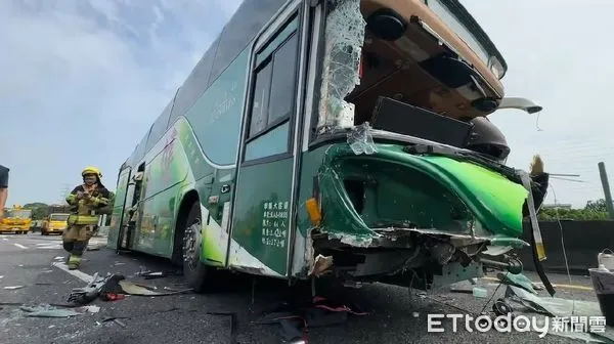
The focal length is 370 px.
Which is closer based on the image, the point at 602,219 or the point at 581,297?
the point at 581,297

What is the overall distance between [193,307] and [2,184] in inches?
89.2

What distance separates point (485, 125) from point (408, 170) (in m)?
2.12

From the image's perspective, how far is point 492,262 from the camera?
8.04ft

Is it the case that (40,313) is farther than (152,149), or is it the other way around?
(152,149)

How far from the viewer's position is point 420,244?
2125mm

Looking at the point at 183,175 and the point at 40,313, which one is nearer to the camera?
the point at 40,313

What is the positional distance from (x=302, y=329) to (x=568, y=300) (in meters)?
2.92

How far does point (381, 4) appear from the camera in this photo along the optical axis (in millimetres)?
2465

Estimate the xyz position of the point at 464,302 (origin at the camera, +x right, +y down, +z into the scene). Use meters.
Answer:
(1.64, 1.36, 3.82)

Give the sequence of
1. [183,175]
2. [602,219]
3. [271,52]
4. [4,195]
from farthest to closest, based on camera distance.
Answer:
[602,219] → [183,175] → [4,195] → [271,52]

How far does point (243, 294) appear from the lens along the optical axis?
406cm

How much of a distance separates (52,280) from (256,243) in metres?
4.08

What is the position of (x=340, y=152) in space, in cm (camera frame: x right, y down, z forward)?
(19, -12, 211)

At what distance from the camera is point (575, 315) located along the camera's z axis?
10.1ft

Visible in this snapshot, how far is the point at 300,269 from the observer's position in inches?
84.9

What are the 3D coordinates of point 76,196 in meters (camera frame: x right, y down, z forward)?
(-4.21, 0.44, 6.67)

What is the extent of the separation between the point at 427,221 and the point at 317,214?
65 cm

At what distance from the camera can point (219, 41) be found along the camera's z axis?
4.63 m

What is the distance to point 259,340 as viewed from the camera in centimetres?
252

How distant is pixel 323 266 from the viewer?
83.1 inches

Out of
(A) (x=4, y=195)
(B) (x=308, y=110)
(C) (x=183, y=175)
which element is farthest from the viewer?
(C) (x=183, y=175)

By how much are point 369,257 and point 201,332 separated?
4.74 feet
